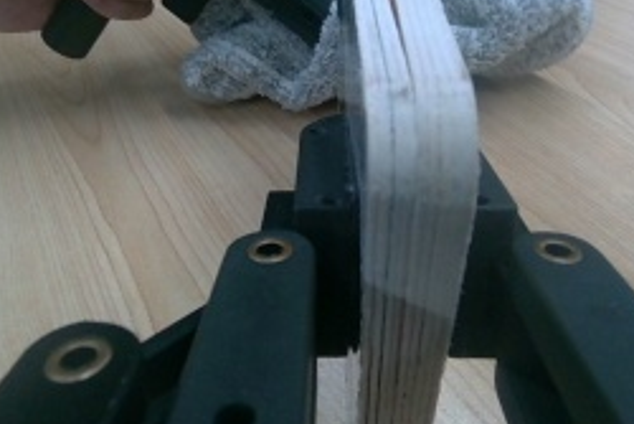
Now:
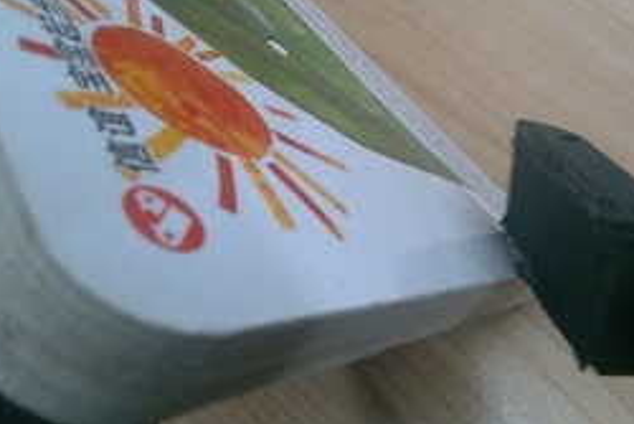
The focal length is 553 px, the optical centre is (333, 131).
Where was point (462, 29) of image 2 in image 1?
[601, 182]
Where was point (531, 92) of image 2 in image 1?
out of view
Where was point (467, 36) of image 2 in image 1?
[606, 189]
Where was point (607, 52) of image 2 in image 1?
out of view
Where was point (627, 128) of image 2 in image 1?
out of view
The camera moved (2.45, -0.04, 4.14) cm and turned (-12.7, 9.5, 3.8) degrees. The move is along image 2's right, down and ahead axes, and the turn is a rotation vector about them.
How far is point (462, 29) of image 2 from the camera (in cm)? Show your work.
Match in image 1: (601, 182)
Lens distortion: small
Corrected for the turn = (601, 182) rotated by (12.7, -9.5, -3.8) degrees = (495, 45)
Disparity in x = 495 - 462 = 33 px
Pixels from centre = 495 - 333 = 162 px
Depth = (focal length · move right - pixels from centre · move ahead) / disparity = (553 · 2.45 - 162 · 4.14) / 33 = (1354.85 - 670.68) / 33 = 684.17 / 33 = 20.7 cm
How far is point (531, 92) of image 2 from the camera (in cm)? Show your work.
Match in image 1: out of view, so can't triangulate
Depth ≈ 18.1 cm
